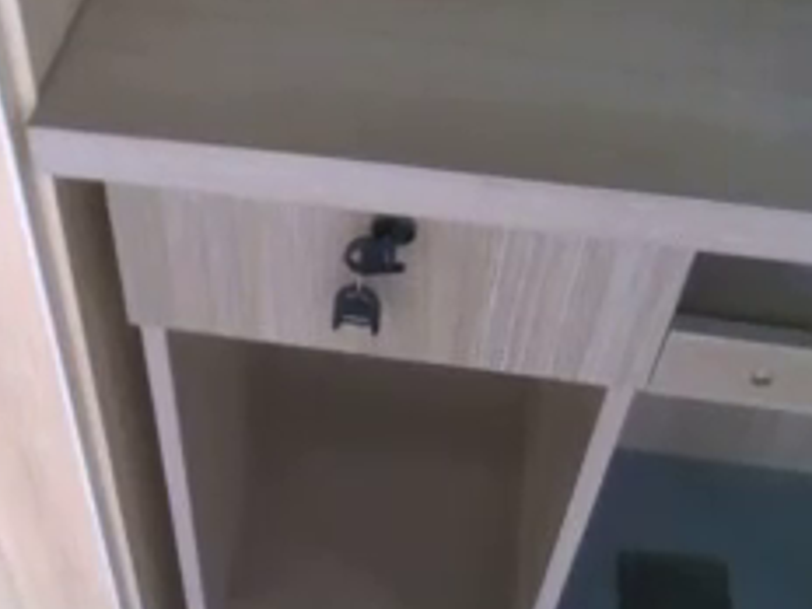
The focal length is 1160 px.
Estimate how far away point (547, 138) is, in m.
0.575
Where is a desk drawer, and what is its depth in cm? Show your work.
Position in the image: (516, 302)
Edge pixels: (120, 257), (662, 318)
Span in the image = sqrt((662 - 120)^2 + (318 - 257)^2) = 545 px
True span: about 29.4 cm
Depth = focal length * true span / span in the image = 1160 * 29.4 / 545 = 62.6 cm
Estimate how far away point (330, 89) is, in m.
0.596
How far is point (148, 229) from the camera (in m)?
0.617
